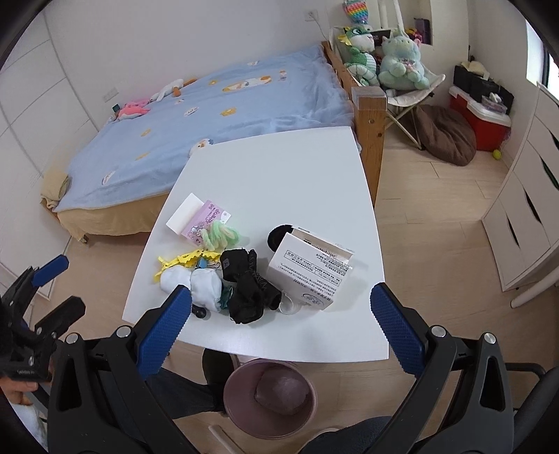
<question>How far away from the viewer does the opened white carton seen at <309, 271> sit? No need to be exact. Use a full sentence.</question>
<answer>The distance between the lens and the opened white carton seen at <309, 271> is 17 centimetres.</answer>
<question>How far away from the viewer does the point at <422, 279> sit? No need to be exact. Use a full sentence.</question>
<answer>The distance between the lens and the point at <422, 279> is 61 centimetres.</answer>
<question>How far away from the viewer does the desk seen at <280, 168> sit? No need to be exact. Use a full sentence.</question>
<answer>The distance between the lens and the desk seen at <280, 168> is 34 centimetres.</answer>
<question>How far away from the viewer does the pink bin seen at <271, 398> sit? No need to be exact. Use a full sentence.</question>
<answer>The distance between the lens and the pink bin seen at <271, 398> is 47 centimetres.</answer>
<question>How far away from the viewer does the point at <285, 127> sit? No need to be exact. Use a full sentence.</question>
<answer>The distance between the lens and the point at <285, 127> is 47 centimetres.</answer>
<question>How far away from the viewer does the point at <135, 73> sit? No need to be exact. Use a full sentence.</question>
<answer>The distance between the lens and the point at <135, 73> is 115 centimetres.</answer>
